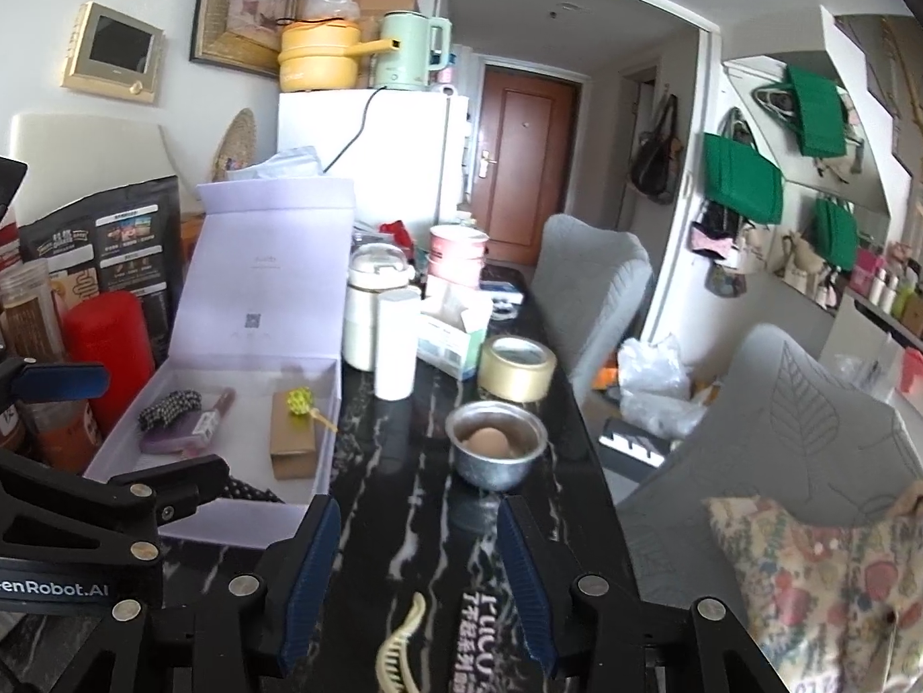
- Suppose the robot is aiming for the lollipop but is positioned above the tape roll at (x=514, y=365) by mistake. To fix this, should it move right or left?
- Left.
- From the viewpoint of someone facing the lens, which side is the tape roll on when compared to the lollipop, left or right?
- Left.
